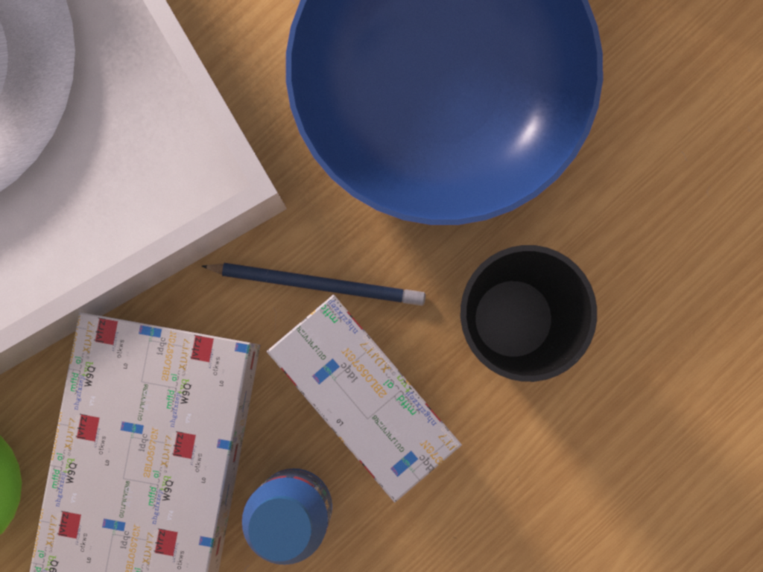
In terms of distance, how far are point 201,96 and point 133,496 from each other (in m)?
0.208

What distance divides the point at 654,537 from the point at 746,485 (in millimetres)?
59

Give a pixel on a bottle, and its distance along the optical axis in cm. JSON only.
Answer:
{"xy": [287, 516], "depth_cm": 69.3}

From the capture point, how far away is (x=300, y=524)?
2.272ft

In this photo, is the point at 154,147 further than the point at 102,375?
Yes

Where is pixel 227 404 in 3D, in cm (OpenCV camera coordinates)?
(-7.9, 6.1, 74.6)

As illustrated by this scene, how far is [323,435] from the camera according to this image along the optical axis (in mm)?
808

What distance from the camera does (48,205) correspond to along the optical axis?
2.666ft

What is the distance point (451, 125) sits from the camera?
81.4 cm

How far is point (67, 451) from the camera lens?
0.744 m

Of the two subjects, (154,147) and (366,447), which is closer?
(366,447)

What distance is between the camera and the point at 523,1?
80.5 cm

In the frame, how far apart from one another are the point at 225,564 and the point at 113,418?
0.383 ft

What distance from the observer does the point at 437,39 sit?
817 mm

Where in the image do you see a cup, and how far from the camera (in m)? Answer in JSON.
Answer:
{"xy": [528, 313], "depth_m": 0.808}

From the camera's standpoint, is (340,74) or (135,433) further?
(340,74)

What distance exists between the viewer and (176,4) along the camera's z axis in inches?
32.36

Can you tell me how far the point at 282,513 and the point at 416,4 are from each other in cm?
30.3

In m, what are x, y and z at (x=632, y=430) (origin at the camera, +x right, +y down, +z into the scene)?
(0.140, 0.081, 0.808)
